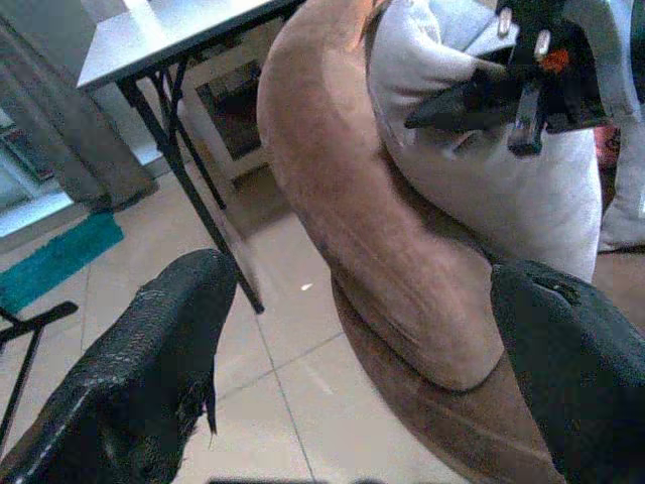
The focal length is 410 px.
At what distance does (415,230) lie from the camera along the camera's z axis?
0.38 meters

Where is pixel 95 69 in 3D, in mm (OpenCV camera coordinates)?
(-390, -290, 679)

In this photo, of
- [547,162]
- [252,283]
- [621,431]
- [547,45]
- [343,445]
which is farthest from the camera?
[252,283]

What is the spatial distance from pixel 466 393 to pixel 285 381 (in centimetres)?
55.9

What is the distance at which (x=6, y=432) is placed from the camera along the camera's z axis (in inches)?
42.17

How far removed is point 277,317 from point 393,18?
2.952 feet

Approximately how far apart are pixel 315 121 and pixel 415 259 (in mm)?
179

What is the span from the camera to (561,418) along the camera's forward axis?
7.4cm

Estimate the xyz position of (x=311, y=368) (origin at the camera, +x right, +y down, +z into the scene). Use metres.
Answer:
(-0.040, 0.296, 0.966)

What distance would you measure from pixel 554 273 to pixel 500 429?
17.88 inches

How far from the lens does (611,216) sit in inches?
19.77

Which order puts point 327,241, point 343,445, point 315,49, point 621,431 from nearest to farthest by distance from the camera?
point 621,431
point 327,241
point 315,49
point 343,445

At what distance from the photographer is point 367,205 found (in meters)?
0.38

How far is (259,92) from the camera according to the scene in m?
0.50

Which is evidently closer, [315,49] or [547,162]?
[547,162]

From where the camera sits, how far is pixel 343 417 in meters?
0.87

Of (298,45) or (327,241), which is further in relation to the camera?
(298,45)

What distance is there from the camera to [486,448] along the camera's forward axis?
47.3cm

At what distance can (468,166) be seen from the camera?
1.055 feet

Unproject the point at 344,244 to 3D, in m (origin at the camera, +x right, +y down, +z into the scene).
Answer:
(0.014, 0.002, 0.383)

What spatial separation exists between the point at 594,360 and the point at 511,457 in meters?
0.47

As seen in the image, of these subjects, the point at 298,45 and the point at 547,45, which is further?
the point at 298,45

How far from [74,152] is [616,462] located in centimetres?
169.0
